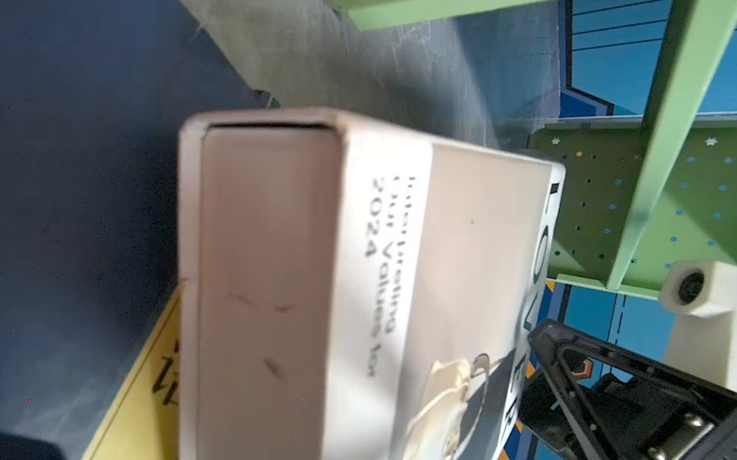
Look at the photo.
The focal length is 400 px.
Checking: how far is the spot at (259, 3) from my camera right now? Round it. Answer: 0.14 m.
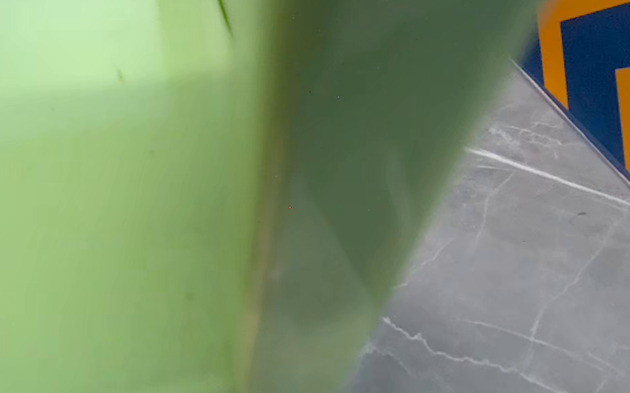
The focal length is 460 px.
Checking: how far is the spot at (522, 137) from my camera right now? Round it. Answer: 0.28 m.
